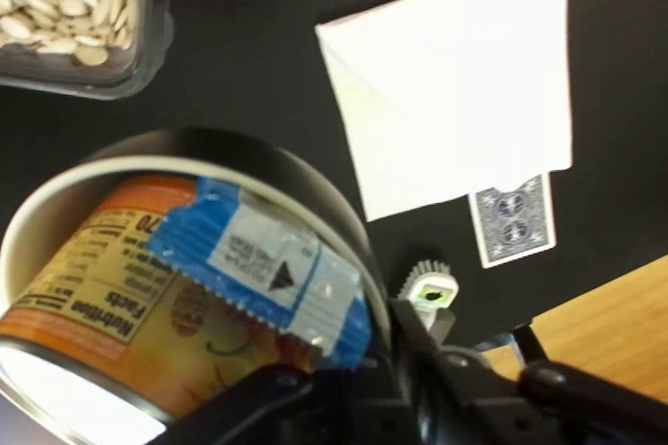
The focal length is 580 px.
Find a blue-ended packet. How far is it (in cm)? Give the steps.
Pixel: (227, 238)
Edges: (176, 208), (369, 327)
Apparent span = sqrt((369 - 176)**2 + (327 - 208)**2) = 227 px
True span ~ 5.4 cm
Depth = focal length * true span / apparent span = 580 * 5.4 / 227 = 13.8 cm
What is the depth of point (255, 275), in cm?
12.9
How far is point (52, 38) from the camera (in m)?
0.330
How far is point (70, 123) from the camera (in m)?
0.417
